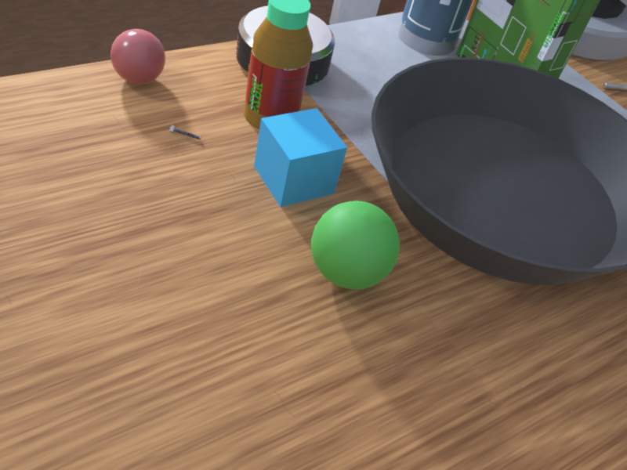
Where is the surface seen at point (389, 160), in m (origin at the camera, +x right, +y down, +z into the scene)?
(0.059, -0.058, 0.517)

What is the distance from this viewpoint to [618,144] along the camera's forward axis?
558mm

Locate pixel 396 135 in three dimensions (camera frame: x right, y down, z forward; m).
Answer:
(0.068, -0.082, 0.545)

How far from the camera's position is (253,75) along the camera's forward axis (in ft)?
1.663

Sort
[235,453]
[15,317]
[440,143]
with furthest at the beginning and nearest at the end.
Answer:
1. [440,143]
2. [15,317]
3. [235,453]

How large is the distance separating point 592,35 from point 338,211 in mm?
431

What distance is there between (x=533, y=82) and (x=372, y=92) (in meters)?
0.141

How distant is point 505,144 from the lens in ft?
1.884

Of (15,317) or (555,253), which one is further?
(555,253)

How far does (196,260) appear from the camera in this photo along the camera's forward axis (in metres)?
0.434

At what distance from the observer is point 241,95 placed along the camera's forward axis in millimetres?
560

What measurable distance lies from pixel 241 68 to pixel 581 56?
1.211 ft

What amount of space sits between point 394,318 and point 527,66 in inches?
11.73

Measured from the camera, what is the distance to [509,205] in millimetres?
520

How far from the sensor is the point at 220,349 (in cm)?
39.2

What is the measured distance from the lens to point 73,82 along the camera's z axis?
53.2 centimetres

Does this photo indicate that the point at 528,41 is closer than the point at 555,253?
No

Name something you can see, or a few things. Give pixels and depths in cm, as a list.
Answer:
- bottle (279, 61): 48.6 cm
- block (299, 156): 45.1 cm
